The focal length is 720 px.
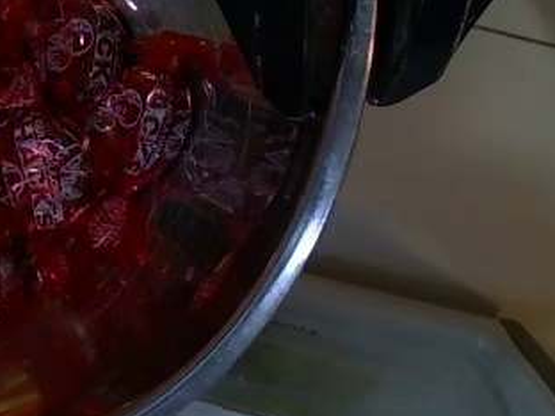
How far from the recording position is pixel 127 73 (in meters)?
0.144

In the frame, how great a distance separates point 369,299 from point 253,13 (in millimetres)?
543

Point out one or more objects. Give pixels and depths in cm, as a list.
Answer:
- steel bowl (297, 258): 9.6 cm

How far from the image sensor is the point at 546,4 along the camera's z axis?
23.53 inches

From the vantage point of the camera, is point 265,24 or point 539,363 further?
point 539,363

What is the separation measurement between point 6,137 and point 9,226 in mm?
19

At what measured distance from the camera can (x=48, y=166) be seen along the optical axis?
14.7 cm

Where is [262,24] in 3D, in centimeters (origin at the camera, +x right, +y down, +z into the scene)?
(-0.2, -2.1, 8.0)

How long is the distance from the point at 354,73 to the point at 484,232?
572 millimetres

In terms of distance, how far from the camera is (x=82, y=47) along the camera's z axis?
0.469 ft

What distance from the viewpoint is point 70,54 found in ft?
0.472

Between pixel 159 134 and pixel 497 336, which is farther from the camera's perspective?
pixel 497 336

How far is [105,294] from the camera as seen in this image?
0.505ft

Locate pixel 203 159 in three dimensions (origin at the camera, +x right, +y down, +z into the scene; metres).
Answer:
(-0.015, -0.010, 0.143)

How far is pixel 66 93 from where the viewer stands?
146 millimetres

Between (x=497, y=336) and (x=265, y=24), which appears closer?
(x=265, y=24)

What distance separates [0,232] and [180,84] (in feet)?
0.161

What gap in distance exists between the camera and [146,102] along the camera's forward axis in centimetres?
14.2
